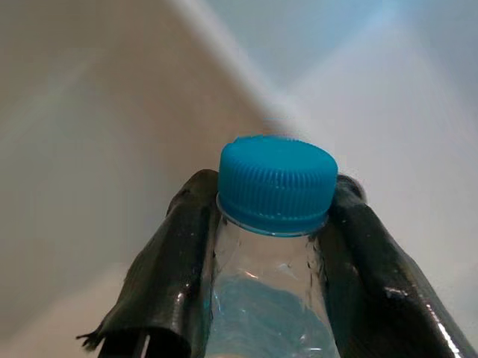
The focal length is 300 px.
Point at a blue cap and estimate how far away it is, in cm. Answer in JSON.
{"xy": [278, 180], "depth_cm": 6.5}
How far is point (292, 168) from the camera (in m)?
0.066
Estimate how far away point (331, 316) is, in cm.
7.4
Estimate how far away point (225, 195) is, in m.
0.072
